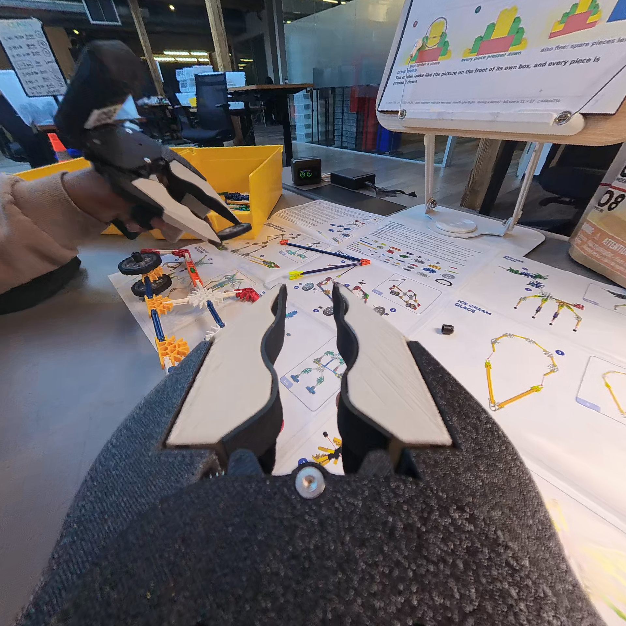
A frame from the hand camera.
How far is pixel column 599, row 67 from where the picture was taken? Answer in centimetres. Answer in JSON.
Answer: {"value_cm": 24.5}
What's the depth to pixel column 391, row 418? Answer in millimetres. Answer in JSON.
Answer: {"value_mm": 68}
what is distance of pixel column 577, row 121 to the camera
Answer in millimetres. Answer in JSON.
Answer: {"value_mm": 257}
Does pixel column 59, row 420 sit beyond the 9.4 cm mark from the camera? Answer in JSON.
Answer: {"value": true}
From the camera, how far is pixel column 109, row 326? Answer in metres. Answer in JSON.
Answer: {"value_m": 0.295}
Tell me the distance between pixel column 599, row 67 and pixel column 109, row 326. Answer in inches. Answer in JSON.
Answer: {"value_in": 21.9}
